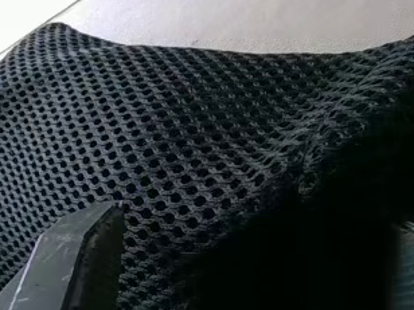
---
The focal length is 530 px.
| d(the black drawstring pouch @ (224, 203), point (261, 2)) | 3.9 in |
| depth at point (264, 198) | 3.5 in |
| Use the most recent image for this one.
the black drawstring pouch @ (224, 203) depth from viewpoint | 3.9 in |
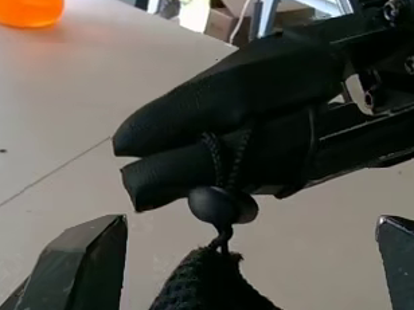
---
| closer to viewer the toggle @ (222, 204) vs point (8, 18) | The toggle @ (222, 204) |
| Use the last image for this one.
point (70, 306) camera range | 2.7 in |
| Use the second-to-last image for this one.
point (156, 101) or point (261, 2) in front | Point (156, 101) |
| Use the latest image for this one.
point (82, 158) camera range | 14.4 in |
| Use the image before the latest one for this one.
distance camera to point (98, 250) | 3.3 in |
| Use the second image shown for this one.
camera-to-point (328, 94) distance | 4.7 in |
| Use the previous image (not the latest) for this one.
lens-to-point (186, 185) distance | 4.3 in |
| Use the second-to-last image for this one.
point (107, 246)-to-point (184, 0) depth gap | 3.9 in |
